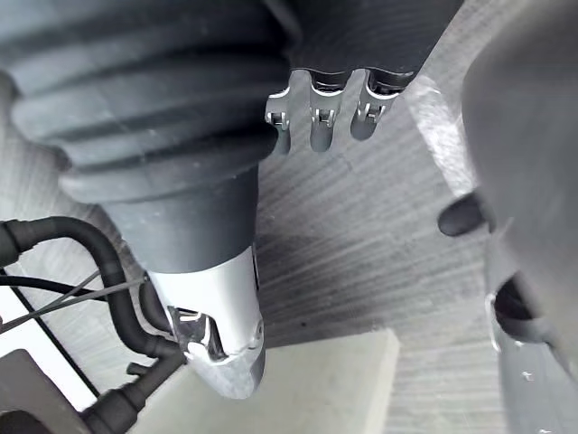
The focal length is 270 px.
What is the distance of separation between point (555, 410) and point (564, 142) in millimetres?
141

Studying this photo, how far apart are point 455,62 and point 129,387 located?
87.3 cm

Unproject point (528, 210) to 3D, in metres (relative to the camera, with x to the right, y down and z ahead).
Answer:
(0.091, -0.006, 0.100)

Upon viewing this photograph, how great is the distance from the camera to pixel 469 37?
0.467 m

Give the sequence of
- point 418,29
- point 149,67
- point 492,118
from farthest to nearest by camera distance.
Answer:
point 492,118
point 418,29
point 149,67

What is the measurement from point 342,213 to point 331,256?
0.134 metres

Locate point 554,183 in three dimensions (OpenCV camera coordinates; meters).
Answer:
(0.091, -0.015, 0.090)

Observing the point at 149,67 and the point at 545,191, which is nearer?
the point at 149,67

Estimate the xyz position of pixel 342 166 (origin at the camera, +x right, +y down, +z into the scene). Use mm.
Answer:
(148, -145, 658)

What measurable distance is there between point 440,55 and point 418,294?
20.50 inches

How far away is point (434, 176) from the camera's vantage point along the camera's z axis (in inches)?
22.56

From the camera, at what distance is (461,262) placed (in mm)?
609

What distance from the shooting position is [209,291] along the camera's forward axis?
8.2 cm

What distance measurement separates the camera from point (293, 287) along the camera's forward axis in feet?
2.912

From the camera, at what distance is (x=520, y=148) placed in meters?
0.109

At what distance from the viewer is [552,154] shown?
0.092 meters

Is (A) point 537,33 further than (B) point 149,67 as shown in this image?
Yes

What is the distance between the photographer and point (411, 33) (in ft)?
0.292

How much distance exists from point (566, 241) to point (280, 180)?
2.243 ft

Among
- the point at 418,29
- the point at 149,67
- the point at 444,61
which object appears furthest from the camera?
the point at 444,61

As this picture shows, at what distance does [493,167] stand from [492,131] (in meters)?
0.018

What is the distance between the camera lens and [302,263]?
0.828 m
